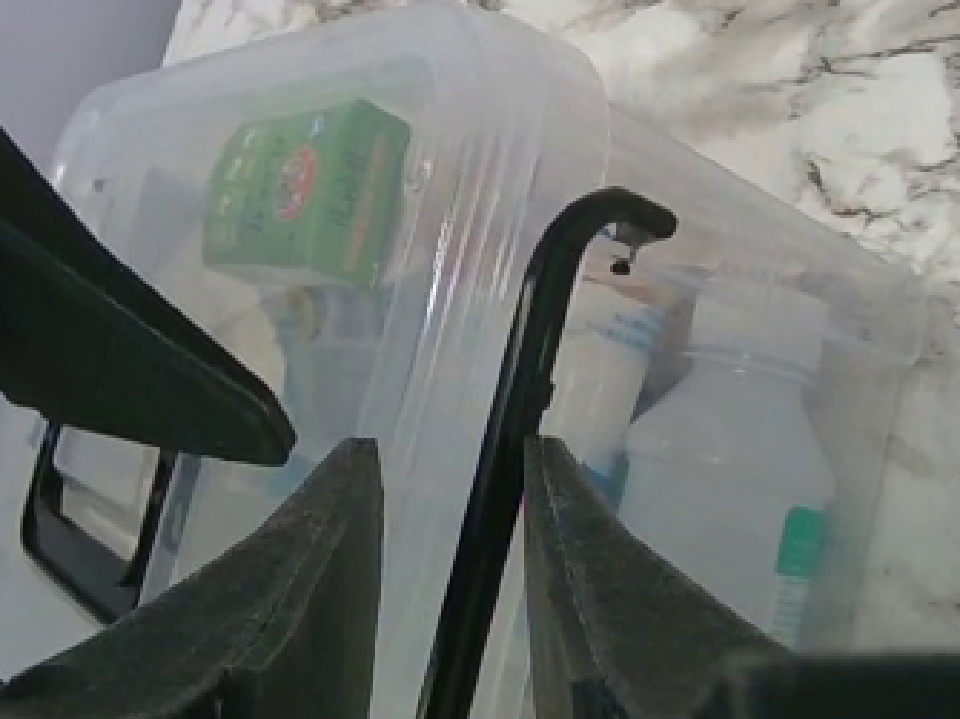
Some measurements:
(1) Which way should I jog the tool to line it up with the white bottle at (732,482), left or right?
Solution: Right.
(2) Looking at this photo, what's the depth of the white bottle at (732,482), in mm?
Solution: Approx. 250 millimeters.
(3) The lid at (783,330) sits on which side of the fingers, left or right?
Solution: Right.
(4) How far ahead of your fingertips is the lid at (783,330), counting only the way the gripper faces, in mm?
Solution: Approx. 84 millimeters.
